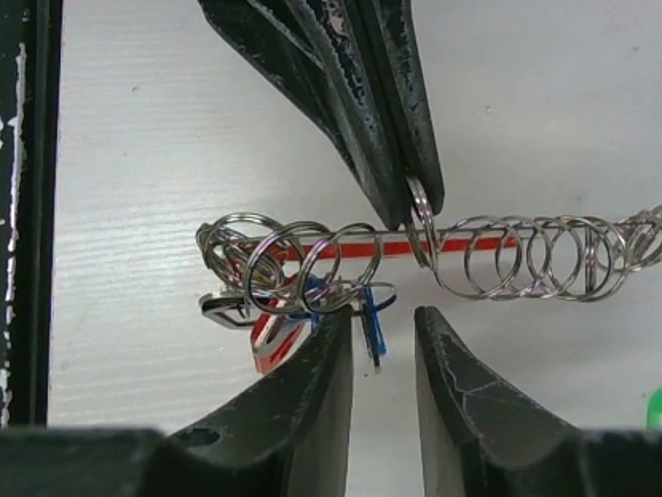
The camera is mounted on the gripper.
Estimate the extra distance from the camera to the surface at 488,78 compared with the surface at 227,34. A rough figure will do. Don't use digits.

five inches

how far between the surface at 488,78 and the surface at 32,346
A rough figure will do. Don't use digits.

nine inches

Where along the depth axis is the surface at 16,320, counting from the camera? A rough figure will do. Don't use digits.

ten inches

Tell me how far into the scene the surface at 364,418 sits, measured from the camera. A rough figure will do. Don't use digits.

ten inches

For the log: distance between the surface at 152,410 and the surface at 195,362? A rough figure will do. Don't use digits.

one inch

